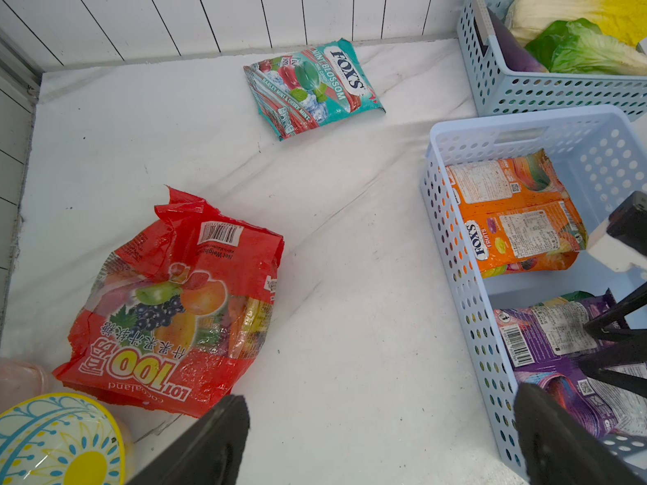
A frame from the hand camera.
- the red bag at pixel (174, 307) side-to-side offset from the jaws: 156 millimetres left
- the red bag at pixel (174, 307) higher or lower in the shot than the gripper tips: higher
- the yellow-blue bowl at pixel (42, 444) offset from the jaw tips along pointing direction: 70 millimetres
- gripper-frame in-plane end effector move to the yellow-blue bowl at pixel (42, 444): 260 millimetres left, 144 millimetres down
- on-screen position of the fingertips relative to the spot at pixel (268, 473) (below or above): above
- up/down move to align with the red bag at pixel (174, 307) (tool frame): 55 millimetres down
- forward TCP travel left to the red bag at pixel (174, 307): 118 millimetres
